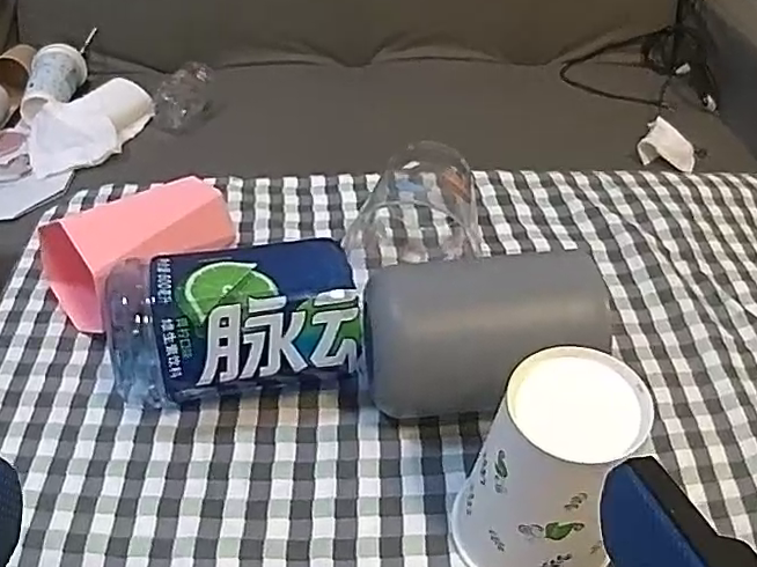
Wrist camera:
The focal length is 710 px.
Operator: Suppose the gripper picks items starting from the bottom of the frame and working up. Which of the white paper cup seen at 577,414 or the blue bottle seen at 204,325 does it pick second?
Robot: The blue bottle.
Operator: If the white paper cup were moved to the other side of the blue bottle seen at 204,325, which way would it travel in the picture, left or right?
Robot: Left.
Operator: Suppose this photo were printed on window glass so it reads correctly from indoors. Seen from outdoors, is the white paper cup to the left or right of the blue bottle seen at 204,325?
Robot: Left.
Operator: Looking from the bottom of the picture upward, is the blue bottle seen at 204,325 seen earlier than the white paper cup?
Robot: No.
